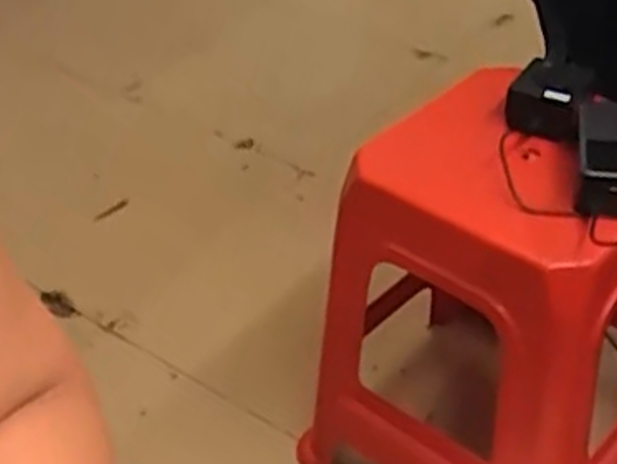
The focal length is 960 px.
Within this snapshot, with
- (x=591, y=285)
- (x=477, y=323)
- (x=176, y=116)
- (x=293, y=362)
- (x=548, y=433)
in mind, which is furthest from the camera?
(x=176, y=116)

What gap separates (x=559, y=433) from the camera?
3.224 feet

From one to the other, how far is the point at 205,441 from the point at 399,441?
0.328m

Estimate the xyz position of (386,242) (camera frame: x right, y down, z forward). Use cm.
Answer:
(8.3, 1.1, 101.5)

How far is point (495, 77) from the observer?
1.193 meters

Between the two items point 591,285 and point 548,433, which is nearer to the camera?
point 591,285

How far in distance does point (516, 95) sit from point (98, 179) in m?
1.184

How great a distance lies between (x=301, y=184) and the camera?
1.867 metres

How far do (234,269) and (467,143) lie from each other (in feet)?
3.297

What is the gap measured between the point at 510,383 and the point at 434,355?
0.581 metres

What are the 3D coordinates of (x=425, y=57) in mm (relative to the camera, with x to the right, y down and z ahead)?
(281, -416, 2298)

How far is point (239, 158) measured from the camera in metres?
1.985

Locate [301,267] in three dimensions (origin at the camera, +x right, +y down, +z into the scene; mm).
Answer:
(-13, 70, 1872)

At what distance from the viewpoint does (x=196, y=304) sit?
2020 mm

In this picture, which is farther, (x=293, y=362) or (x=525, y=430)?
(x=293, y=362)

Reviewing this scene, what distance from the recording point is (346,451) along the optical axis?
1281 mm

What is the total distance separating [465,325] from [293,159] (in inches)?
22.54

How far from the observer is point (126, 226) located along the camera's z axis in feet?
6.714

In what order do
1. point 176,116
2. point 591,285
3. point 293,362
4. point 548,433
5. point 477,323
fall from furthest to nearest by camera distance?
point 176,116, point 293,362, point 477,323, point 548,433, point 591,285

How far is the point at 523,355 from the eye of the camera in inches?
37.87

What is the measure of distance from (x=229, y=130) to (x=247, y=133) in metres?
0.042

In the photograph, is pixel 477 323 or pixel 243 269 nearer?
pixel 477 323

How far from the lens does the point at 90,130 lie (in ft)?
6.971
